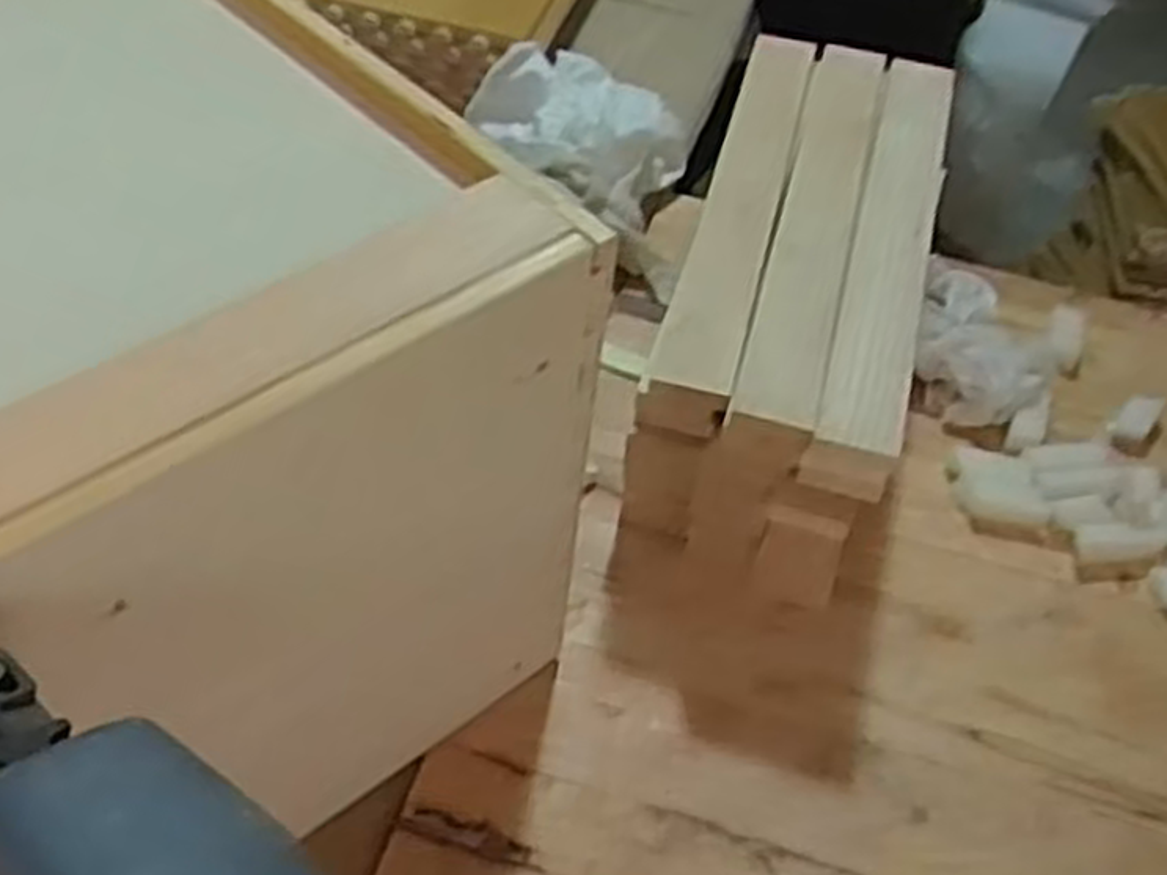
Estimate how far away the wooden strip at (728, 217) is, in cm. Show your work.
Endpoints: (801, 42), (672, 432)
True size ≈ 24.1 cm
Size in the image = √((801 - 672)² + (432 - 42)²) = 411 px
Focal length ≈ 1250 px
Depth = focal length × true size / size in the image = 1250 × 24.1 / 411 = 73.3 cm
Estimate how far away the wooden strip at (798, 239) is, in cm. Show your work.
Endpoints: (860, 51), (771, 420)
True size ≈ 21.8 cm
Size in the image = √((860 - 771)² + (420 - 51)²) = 380 px
Depth = focal length × true size / size in the image = 1250 × 21.8 / 380 = 71.7 cm
